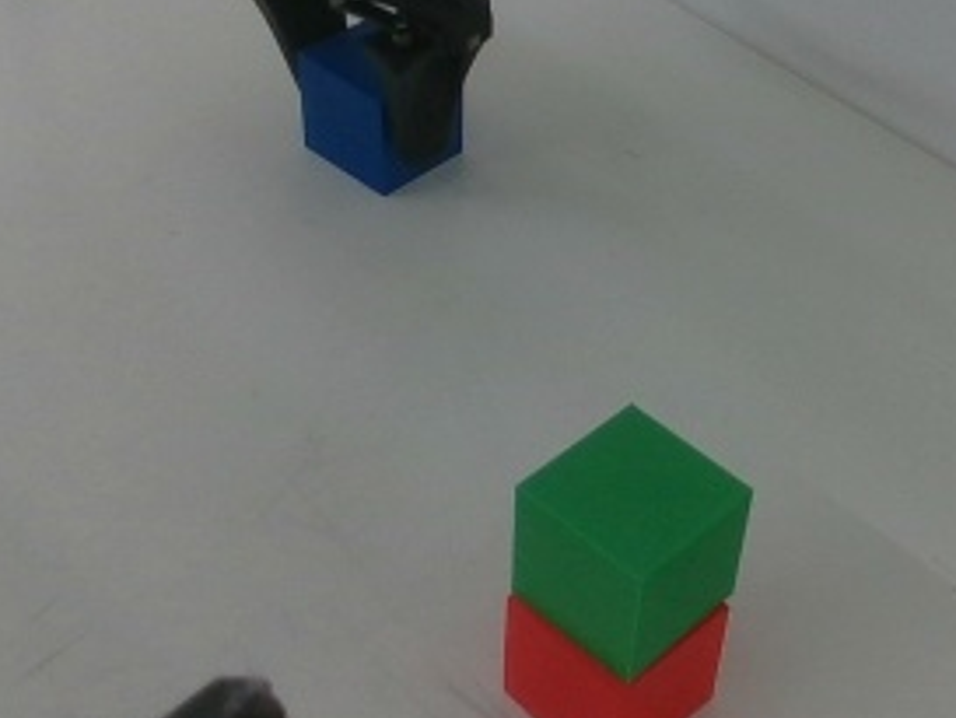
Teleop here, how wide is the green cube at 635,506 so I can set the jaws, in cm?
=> It measures about 6.9 centimetres.
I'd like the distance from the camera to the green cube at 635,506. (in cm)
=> Looks like 45.9 centimetres.
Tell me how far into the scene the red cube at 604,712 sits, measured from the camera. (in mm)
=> It's about 496 millimetres away.
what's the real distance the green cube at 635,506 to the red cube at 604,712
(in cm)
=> Roughly 7.8 centimetres.
